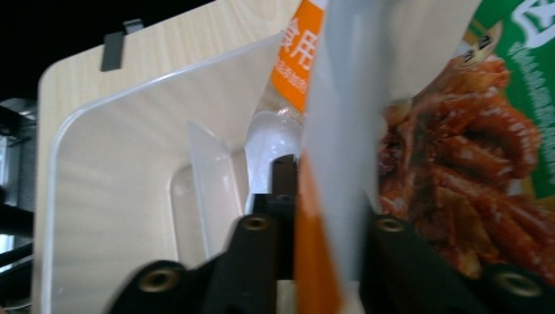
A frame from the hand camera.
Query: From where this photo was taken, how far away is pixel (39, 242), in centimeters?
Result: 24.2
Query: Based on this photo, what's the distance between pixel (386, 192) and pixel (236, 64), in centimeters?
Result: 12.2
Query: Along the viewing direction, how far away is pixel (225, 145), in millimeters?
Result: 219
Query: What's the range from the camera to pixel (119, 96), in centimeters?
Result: 14.9
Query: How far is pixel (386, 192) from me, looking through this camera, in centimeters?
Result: 18.4
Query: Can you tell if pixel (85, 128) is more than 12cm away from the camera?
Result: Yes.
